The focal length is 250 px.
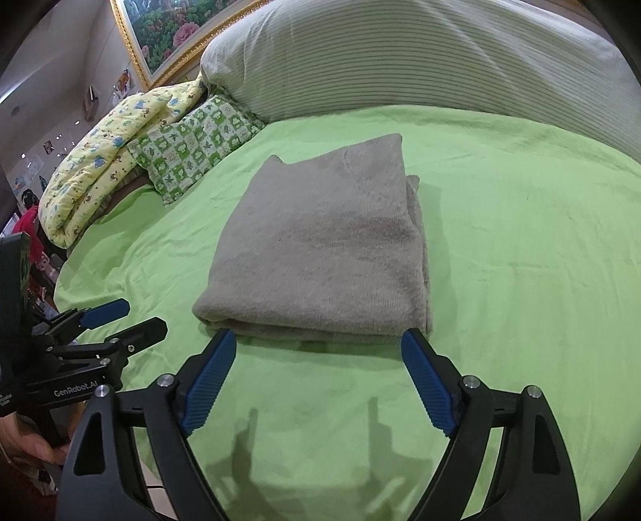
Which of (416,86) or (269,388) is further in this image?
(416,86)

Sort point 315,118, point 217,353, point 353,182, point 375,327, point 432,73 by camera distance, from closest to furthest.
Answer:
point 217,353
point 375,327
point 353,182
point 432,73
point 315,118

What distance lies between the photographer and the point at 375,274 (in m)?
0.18

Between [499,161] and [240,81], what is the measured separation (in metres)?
0.60

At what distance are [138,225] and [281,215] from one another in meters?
0.47

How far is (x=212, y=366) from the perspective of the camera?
85 millimetres

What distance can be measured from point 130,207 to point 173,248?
0.946 ft

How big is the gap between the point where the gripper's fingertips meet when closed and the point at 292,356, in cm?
8.5

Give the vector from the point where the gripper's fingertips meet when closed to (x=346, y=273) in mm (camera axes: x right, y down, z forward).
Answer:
(20, -32, 53)

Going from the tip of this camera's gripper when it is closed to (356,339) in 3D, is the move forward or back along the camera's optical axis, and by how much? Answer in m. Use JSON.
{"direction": "forward", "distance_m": 0.055}

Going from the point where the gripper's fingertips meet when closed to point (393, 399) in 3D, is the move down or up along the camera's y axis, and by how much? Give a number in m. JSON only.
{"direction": "down", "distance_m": 0.061}

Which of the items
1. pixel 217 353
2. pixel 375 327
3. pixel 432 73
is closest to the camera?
pixel 217 353

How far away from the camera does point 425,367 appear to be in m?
0.08

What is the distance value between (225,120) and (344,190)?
0.51 m

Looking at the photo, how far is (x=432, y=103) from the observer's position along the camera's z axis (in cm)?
36.4

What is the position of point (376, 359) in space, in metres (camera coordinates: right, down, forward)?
(0.046, 0.073, 0.180)

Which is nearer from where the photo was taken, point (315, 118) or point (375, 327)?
point (375, 327)

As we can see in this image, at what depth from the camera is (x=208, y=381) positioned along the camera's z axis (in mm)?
79

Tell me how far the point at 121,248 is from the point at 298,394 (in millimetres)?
500

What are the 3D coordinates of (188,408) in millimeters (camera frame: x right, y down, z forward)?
(-42, 46, 62)

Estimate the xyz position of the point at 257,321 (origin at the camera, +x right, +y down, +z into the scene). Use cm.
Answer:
(-4.7, 4.3, 18.7)

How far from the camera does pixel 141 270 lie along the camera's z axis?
352 millimetres

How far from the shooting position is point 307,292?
18.0 cm

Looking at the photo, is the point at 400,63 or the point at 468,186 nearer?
the point at 468,186

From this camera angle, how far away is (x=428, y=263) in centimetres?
22.4

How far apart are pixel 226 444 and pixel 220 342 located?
0.14m

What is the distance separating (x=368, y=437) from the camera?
14.4cm
